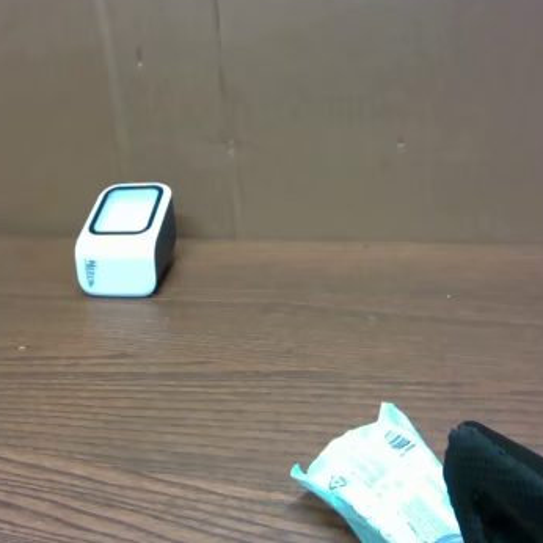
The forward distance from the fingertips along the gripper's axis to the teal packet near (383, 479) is 4.8 inches.
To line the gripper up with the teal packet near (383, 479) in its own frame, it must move 5.7 inches down.
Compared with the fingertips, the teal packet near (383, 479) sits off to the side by 3.7 inches right.
